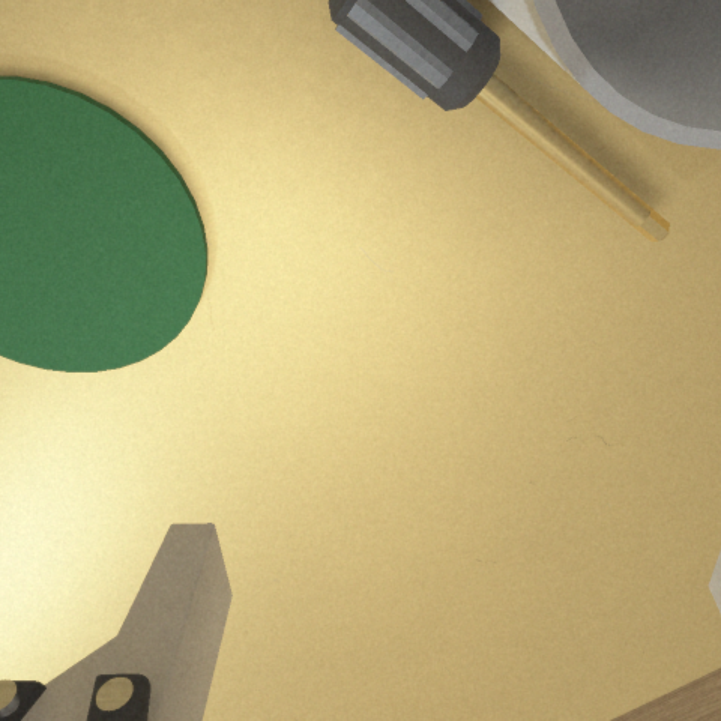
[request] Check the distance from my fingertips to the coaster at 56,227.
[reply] The Euclidean distance from the gripper fingertips to the coaster is 175 mm.
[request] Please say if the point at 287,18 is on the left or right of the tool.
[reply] Relative to my fingers, the point at 287,18 is on my left.
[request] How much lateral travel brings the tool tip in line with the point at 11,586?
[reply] With respect to the gripper tips, the lateral displacement of the point at 11,586 is 194 mm left.
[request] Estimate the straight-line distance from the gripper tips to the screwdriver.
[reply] Measured from the fingertips, the screwdriver is 125 mm away.
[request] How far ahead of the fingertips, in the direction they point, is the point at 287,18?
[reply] The forward distance from the fingertips along the gripper's pointing direction to the point at 287,18 is 133 mm.
